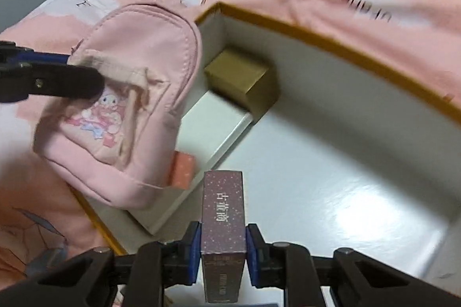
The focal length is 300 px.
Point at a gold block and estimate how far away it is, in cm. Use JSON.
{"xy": [239, 76], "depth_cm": 28.2}
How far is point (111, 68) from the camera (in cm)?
15.2
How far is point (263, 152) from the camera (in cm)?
30.0
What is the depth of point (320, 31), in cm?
33.3
